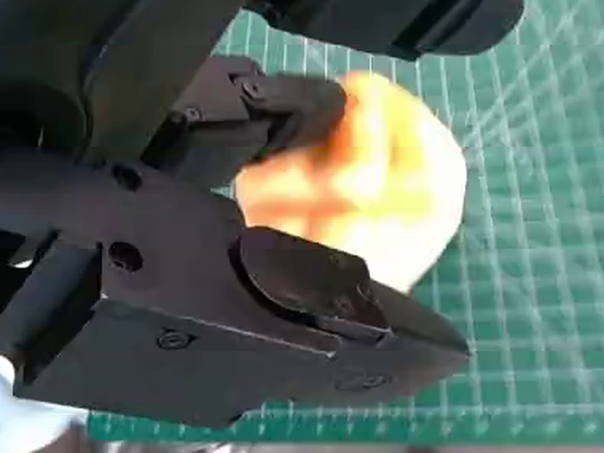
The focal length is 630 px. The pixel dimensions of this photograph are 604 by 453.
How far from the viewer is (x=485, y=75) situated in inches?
9.64

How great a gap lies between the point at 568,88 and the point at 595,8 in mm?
40

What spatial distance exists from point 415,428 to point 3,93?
166mm

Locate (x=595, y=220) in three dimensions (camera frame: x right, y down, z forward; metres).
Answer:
(0.094, -0.002, 0.207)

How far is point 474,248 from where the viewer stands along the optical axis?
21.4cm

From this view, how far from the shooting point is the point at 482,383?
195 millimetres

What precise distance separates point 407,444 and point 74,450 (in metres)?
0.959

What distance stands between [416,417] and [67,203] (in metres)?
0.156

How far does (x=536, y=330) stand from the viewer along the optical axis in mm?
198

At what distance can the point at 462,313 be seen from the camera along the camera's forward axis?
0.676 feet

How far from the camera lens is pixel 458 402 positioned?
194 mm

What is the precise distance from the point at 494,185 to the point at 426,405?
3.13 inches

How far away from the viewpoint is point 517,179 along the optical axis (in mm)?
221

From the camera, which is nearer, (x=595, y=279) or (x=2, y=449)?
(x=595, y=279)

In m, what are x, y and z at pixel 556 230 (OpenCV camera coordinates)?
(0.083, 0.001, 0.209)

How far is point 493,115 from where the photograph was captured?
0.235 meters

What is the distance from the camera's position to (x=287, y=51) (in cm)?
28.0

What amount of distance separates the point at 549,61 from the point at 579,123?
0.031 metres

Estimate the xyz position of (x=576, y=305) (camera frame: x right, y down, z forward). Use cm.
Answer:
(8.4, 2.4, 19.8)
